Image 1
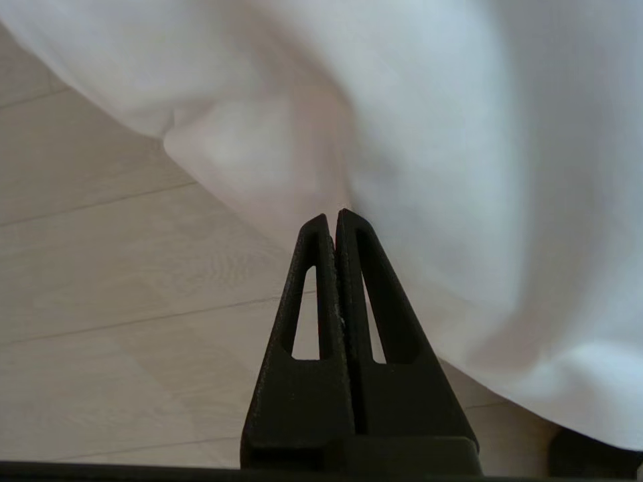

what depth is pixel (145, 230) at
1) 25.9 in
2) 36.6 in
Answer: 1)
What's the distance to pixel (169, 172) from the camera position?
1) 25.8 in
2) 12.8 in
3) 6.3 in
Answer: 1)
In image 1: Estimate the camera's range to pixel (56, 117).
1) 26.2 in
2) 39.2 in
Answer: 1)
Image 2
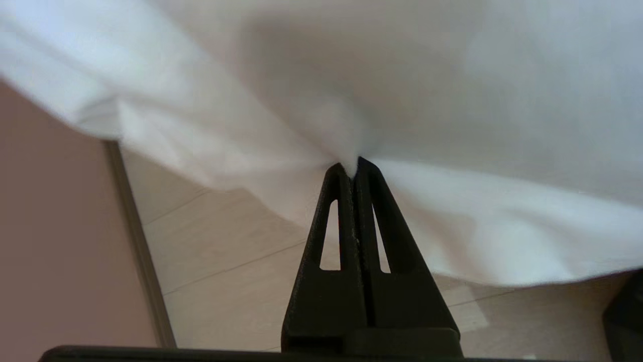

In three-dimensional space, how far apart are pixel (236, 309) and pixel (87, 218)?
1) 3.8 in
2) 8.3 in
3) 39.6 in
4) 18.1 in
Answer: 4)
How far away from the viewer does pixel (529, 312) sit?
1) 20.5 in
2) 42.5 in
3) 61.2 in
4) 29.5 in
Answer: 1)
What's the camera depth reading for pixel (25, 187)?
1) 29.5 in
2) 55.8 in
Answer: 1)
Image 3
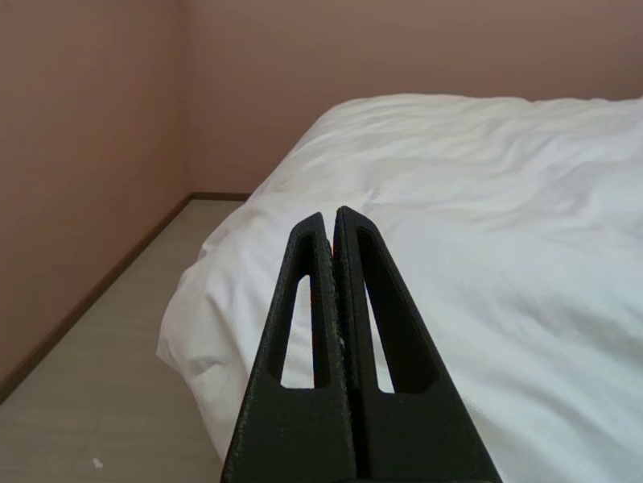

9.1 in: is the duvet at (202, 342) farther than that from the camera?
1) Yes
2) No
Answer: 1)
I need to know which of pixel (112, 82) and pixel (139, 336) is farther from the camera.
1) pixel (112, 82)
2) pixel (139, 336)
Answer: 1)
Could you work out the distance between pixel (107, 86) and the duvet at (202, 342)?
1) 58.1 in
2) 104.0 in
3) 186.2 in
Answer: 1)
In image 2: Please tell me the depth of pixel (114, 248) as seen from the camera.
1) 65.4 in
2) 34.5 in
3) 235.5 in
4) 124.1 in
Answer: 2)
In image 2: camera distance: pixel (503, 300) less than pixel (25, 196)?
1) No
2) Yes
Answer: 2)
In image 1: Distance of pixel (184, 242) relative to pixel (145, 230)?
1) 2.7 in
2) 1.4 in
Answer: 1)
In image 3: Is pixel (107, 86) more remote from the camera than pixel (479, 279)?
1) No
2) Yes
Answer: 2)
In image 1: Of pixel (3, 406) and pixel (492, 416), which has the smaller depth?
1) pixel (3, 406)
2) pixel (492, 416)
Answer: 2)
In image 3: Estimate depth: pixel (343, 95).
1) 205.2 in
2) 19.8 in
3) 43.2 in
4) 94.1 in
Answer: 4)
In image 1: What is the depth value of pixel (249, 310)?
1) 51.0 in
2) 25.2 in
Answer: 2)
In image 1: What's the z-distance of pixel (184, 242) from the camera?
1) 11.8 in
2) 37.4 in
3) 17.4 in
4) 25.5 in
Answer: 4)
